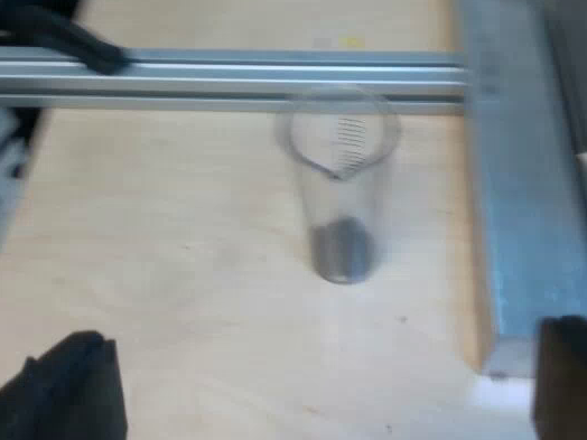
Q1. I need to know: is the point at (576, 367) nearer the camera than the point at (105, 150) is? Return a boolean.
A1. true

Q2. I need to know: is the point at (166, 94) nearer the camera than the point at (458, 250) is? Return a boolean.
A2. false

Q3. I need to know: is the point at (197, 111) nearer the camera than the point at (15, 339) is? Return a boolean.
A3. false

Q4. Find the depth of the point at (148, 223). [cm]
A4. 42.1 centimetres

Q5. Straight-line distance, the point at (197, 111) to the point at (15, 339), in cm?
A5. 18.8 centimetres

Q6. distance the point at (458, 250) and the point at (576, 367)
[cm]
A6. 29.8 centimetres

